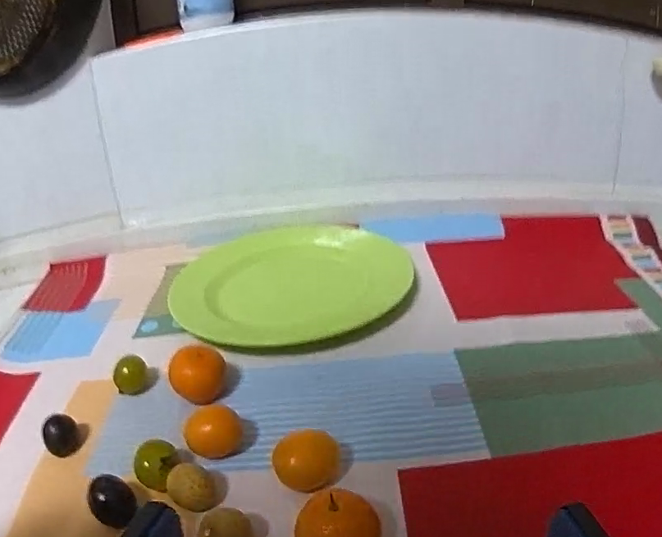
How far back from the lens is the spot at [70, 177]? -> 52.8 centimeters
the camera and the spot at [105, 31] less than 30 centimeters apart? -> No
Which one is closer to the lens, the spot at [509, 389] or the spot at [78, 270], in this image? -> The spot at [509, 389]
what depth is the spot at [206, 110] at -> 50.5 centimeters
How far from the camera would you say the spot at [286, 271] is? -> 48.2 centimeters
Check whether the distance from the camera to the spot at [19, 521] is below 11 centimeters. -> No
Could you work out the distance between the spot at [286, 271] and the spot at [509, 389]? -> 24.5 centimeters
